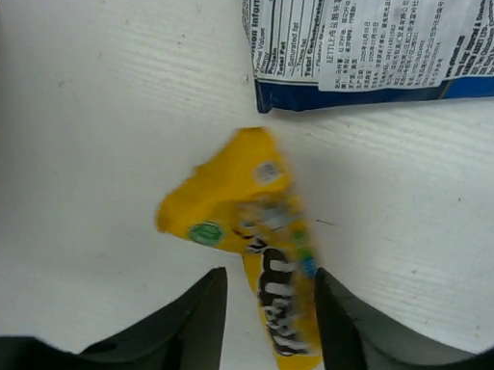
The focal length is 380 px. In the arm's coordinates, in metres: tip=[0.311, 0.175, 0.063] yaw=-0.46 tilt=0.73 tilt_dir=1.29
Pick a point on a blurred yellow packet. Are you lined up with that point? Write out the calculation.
Blurred yellow packet: at (247, 213)
Where the gripper would land if it went straight down: (270, 266)
Offset right in the picture ≈ -0.007 m
Offset up in the picture ≈ 0.023 m
Picture right, in the arm's axes = (cos(yaw), sin(yaw)) = (cos(-0.46), sin(-0.46)) = (0.896, -0.444)
Picture up, in the arm's axes = (-sin(yaw), cos(yaw)) = (0.444, 0.896)
Move = offset right · picture right + offset up · picture up = -0.007 · (0.896, -0.444) + 0.023 · (0.444, 0.896) = (0.004, 0.024) m
Goal = tip + move = (0.311, 0.175) + (0.004, 0.024) = (0.315, 0.199) m
Length of the move = √(0.004² + 0.024²) = 0.024 m
Lined up (within 0.02 m)? 0.024 ≥ 0.02, so no
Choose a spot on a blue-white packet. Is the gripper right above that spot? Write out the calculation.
Blue-white packet: at (390, 43)
Where the gripper would land if it went straight down: (270, 266)
Offset right in the picture ≈ 0.043 m
Offset up in the picture ≈ 0.085 m
Picture right, in the arm's axes = (cos(yaw), sin(yaw)) = (cos(-0.46), sin(-0.46)) = (0.896, -0.444)
Picture up, in the arm's axes = (-sin(yaw), cos(yaw)) = (0.444, 0.896)
Move = offset right · picture right + offset up · picture up = 0.043 · (0.896, -0.444) + 0.085 · (0.444, 0.896) = (0.076, 0.057) m
Goal = tip + move = (0.311, 0.175) + (0.076, 0.057) = (0.387, 0.232) m
Length of the move = √(0.076² + 0.057²) = 0.095 m
Lined up (within 0.02 m)? 0.095 ≥ 0.02, so no
